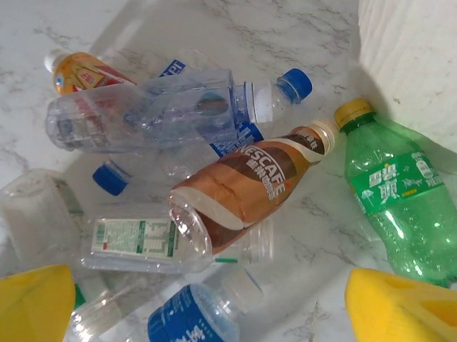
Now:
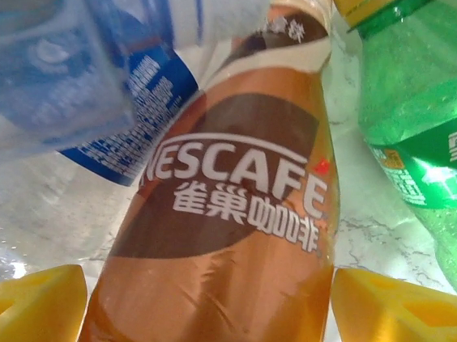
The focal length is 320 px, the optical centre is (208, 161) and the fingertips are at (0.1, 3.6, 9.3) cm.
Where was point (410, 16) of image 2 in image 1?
[362, 125]
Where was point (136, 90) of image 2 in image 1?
[241, 137]
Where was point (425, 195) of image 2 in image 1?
[364, 206]
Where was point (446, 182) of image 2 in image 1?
[369, 197]
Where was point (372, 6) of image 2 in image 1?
[346, 119]
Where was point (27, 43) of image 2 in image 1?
[213, 118]
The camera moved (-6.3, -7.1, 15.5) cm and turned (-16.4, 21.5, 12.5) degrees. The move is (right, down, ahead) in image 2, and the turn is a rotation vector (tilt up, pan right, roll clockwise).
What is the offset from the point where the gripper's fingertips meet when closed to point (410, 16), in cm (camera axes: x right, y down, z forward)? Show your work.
Match in image 1: (362, 125)
Lens distortion: small
Without the rotation = (362, 125) rotated by (16.4, -21.5, -12.5) degrees = (218, 14)
Disparity in x = 218 - 410 = -192 px
Pixels from centre = 218 - 208 = 10 px
Depth = (focal length * move right - pixels from centre * move ahead) / disparity = (320 * (-6.3) - 10 * 15.5) / (-192) = (-2016 - 155) / (-192) = -2171 / (-192) = 11.3 cm
Right of the camera ≈ 7.2 cm
Down from the camera ≈ -5.3 cm
From the fingertips = (right, down, depth) - fingertips = (7.2, -5.3, 11.3) - (0.1, 3.6, 9.3) = (7.1, -8.9, 2.0) cm
Between the fingers? no
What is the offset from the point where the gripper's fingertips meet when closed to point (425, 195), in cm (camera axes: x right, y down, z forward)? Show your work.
Match in image 1: (364, 206)
Lens distortion: small
Without the rotation = (364, 206) rotated by (16.4, -21.5, -12.5) degrees = (230, 94)
Disparity in x = 230 - 425 = -195 px
Pixels from centre = 230 - 208 = 22 px
Depth = (focal length * move right - pixels from centre * move ahead) / disparity = (320 * (-6.3) - 22 * 15.5) / (-195) = (-2016 - 341) / (-195) = -2357 / (-195) = 12.1 cm
Right of the camera = (x - centre x) * depth / focal length = (425 - 208) * 12.1 / 320 = 8.2 cm
Down from the camera = (y - centre y) * depth / focal length = (195 - 161) * 12.1 / 320 = 1.3 cm
From the fingertips = (right, down, depth) - fingertips = (8.2, 1.3, 12.1) - (0.1, 3.6, 9.3) = (8.1, -2.3, 2.8) cm
Between the fingers? no
